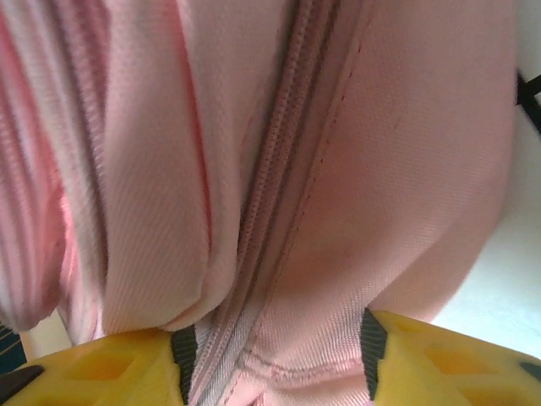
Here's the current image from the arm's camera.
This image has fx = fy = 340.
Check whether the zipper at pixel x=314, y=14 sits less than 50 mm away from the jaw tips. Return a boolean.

False

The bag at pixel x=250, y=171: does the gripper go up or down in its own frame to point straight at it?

Move the gripper up.

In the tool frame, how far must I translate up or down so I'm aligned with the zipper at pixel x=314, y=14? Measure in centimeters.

It's 7.7 cm up.

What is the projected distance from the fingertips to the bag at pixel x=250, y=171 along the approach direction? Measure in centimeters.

Something like 0.8 cm.

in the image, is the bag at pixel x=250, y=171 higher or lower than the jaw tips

In the image, the bag at pixel x=250, y=171 appears higher than the jaw tips.

